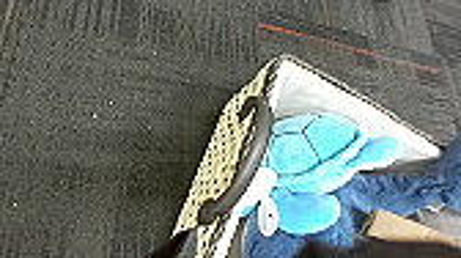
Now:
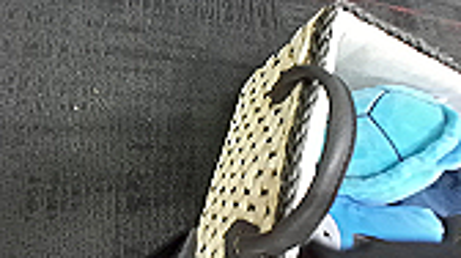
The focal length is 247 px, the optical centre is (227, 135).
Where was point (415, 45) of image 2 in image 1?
[340, 86]
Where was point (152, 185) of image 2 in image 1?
[148, 178]
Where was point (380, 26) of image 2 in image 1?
[315, 72]
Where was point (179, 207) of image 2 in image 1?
[167, 197]
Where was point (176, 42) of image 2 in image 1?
[175, 70]
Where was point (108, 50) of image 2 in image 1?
[123, 73]
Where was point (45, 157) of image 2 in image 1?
[69, 151]
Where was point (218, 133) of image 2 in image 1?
[202, 141]
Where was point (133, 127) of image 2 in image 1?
[136, 133]
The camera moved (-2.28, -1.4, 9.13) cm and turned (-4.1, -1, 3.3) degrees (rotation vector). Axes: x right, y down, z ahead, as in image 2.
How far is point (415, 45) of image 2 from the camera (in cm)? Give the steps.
In image 1: (340, 86)
Lens distortion: small
Corrected for the turn = (340, 86) rotated by (4.1, 1, -3.3) degrees = (344, 60)
Shift in x = 344 − 415 = -71 px
Pixels from centre = 344 − 227 = 117 px
Depth = (focal length × move right − pixels from centre × move ahead) / shift = (247 × (-2.28) − 117 × 9.13) / (-71) = (-563.16 − 1068.21) / (-71) = -1631.37 / (-71) = 23.0 cm
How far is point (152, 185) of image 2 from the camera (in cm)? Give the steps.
In image 1: (148, 178)
Lens distortion: small
Corrected for the turn = (148, 178) rotated by (4.1, 1, -3.3) degrees = (156, 164)
Shift in y = 164 − 185 = -21 px
Pixels from centre = 164 − 135 = 29 px
Depth = (focal length × move down − pixels from centre × move ahead) / shift = (247 × (-1.4) − 29 × 9.13) / (-21) = (-345.8 − 264.77) / (-21) = -610.57 / (-21) = 29.1 cm
